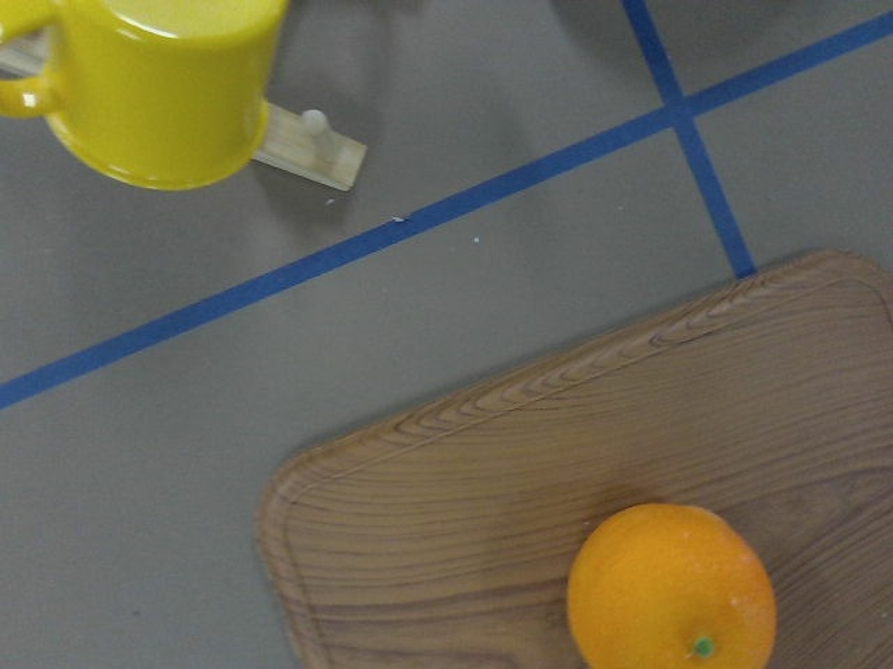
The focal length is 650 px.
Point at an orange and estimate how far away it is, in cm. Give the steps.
Pixel: (667, 591)
Edge pixels: (568, 586), (770, 586)
Span in pixels = 770 - 568 = 202 px
Physical span ≈ 7.2 cm
Distance from the camera = focal length × physical span / span in pixels = 650 × 7.2 / 202 = 23.2 cm
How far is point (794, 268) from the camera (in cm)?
29.2
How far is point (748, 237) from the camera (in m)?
0.299
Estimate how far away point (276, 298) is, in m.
0.286
